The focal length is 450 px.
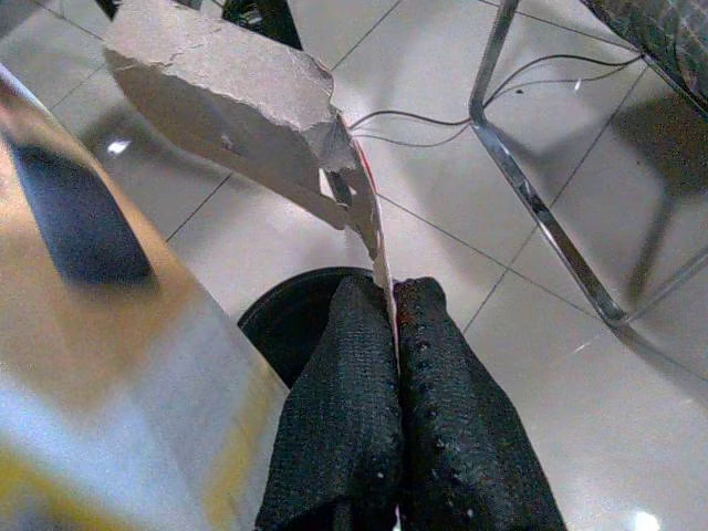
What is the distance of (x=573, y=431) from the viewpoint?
2.086 ft

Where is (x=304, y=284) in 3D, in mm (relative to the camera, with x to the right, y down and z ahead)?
(-60, 24, 506)

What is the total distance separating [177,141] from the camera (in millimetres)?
126

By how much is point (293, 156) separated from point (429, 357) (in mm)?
63

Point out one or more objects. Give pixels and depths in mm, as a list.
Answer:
- torn grey cardboard scrap [238,104]: 104 mm

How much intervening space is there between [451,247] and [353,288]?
2.348 ft

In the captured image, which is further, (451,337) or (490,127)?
(490,127)

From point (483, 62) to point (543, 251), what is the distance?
13.00 inches

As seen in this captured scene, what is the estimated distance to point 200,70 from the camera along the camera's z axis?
10.7cm

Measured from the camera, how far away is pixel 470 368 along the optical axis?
0.07 m

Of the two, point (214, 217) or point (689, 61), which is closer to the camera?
point (689, 61)

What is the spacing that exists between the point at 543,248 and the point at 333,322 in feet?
2.47

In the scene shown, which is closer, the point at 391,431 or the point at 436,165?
the point at 391,431

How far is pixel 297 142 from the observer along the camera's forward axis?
0.338ft

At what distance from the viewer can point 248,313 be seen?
49.4 cm

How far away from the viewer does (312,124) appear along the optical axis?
0.326ft

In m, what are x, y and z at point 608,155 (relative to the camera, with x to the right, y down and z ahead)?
(0.451, -0.194, 0.806)

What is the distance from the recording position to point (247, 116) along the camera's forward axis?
10.6 cm
